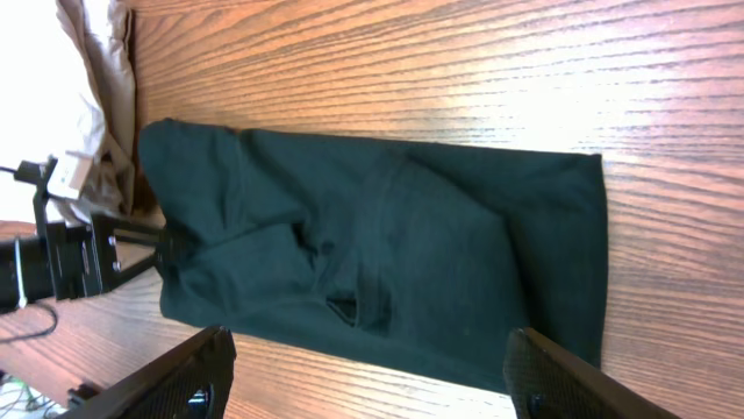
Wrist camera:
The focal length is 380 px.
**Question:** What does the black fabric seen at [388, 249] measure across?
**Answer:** The black fabric seen at [388, 249]: about 18.9 cm.

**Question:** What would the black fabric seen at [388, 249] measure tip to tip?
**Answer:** Around 35.4 cm long.

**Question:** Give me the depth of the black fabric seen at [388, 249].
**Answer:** That's 25.7 cm.

